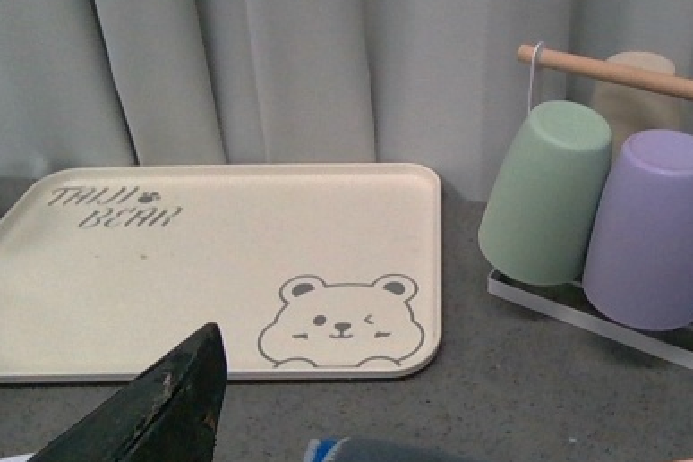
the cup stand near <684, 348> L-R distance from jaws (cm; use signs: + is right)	+15.0
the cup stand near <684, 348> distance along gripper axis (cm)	27.8
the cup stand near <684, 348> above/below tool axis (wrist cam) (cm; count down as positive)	+26.1
